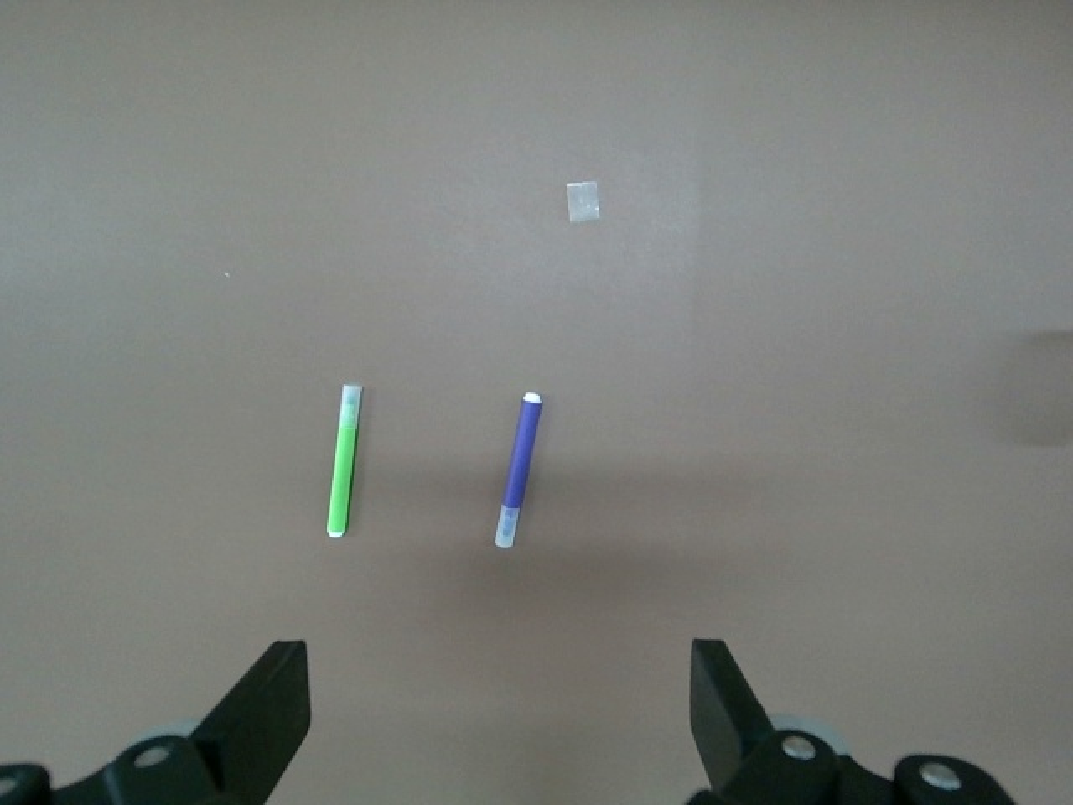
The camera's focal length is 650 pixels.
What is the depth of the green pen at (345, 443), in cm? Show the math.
Real span ≈ 13.4 cm
Opposite edges: (335, 537), (353, 384)
Span in pixels = √((353 - 335)² + (537 - 384)²) = 154 px
Depth = focal length · real span / span in pixels = 650 · 13.4 / 154 = 56.6 cm
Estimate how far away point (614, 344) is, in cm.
53.2
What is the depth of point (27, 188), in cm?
54.9
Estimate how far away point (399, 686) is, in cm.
58.1
